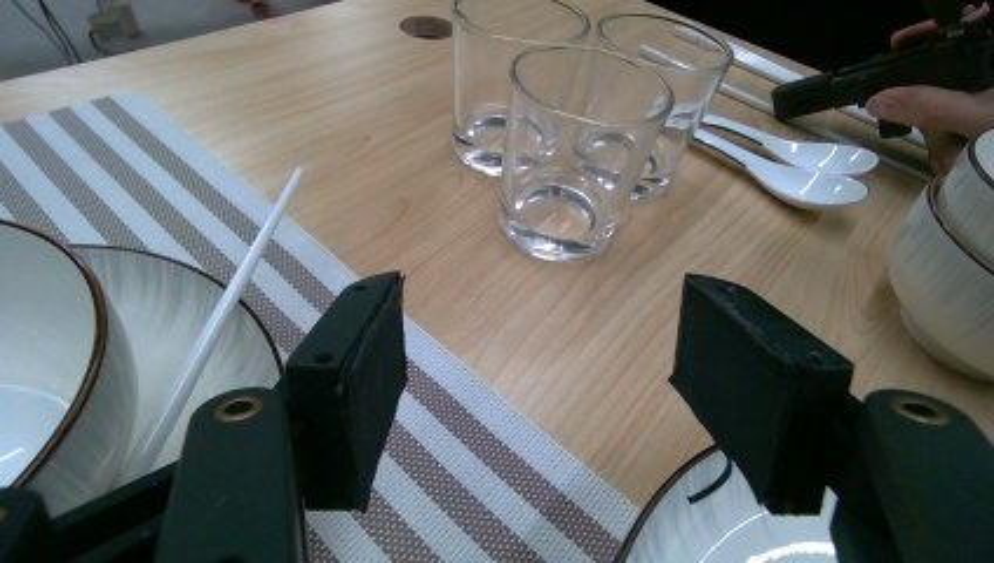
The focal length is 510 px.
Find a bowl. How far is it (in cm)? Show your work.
Location: (941, 275)
Endpoints: (941, 179), (941, 360)
Apparent size = 360 - 179 = 181 px
Actual size ≈ 8.5 cm
Depth = focal length · actual size / apparent size = 510 · 8.5 / 181 = 24.0 cm
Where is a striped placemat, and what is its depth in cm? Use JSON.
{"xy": [484, 496], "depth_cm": 18.1}
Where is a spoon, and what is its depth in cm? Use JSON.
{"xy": [805, 188], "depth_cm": 31.5}
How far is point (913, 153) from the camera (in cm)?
39.2
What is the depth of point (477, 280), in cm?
25.0
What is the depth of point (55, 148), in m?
0.278
